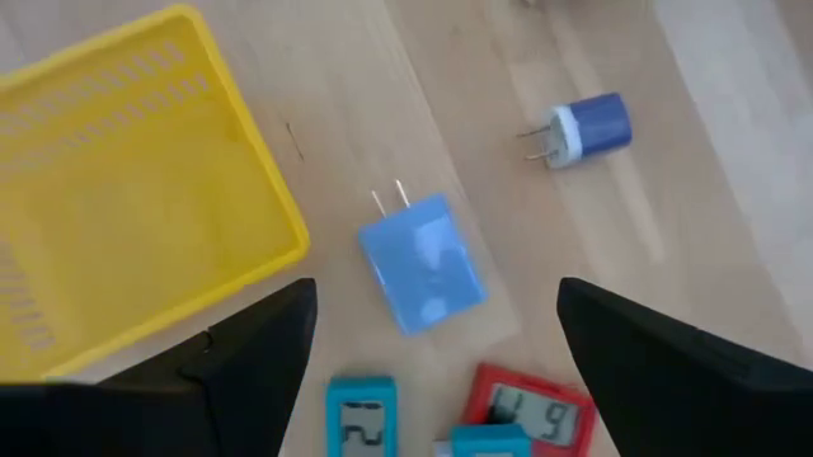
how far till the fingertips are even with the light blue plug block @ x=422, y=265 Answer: approximately 8.0 cm
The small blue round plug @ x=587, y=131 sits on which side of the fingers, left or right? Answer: right
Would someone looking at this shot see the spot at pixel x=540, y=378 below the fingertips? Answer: yes
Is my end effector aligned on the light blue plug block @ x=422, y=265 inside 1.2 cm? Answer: no
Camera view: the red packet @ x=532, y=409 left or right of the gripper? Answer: right
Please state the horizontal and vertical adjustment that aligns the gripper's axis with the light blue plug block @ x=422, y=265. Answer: left by 0.3 cm / down by 3.0 cm
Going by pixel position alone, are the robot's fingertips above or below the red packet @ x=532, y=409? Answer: above
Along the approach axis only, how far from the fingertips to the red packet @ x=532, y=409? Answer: approximately 6.7 cm
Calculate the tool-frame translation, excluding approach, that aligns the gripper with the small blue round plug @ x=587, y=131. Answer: right by 7.7 cm / up by 2.9 cm
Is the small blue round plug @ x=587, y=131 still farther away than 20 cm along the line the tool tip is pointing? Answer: no
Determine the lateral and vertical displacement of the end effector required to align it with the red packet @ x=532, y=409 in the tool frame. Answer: right by 5.4 cm / down by 10.5 cm
